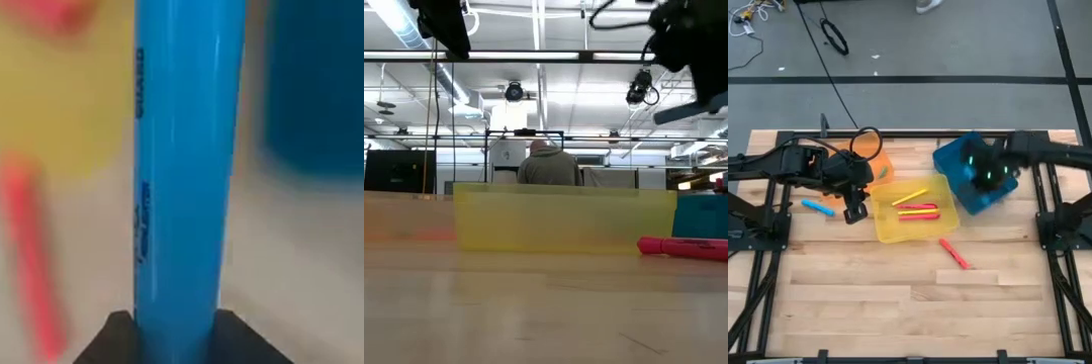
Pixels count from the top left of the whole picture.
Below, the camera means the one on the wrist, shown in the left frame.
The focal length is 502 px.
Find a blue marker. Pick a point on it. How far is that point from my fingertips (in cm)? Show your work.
Where the fingertips would meet: pixel (166, 335), depth ≈ 10.9 cm
Blue marker: pixel (187, 201), depth ≈ 8.5 cm
Ahead = object depth - fingertip depth = 8.5 - 10.9 = -2.4 cm
Right of the fingertips ≈ 0.1 cm
Down from the fingertips ≈ -2.7 cm
Straight-line distance = sqrt(ahead^2 + right^2 + down^2) = sqrt((-2.4)^2 + 0.1^2 + (-2.7)^2) = 3.6 cm
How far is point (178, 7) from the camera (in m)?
0.074
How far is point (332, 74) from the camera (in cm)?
23.9
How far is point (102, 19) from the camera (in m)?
0.250
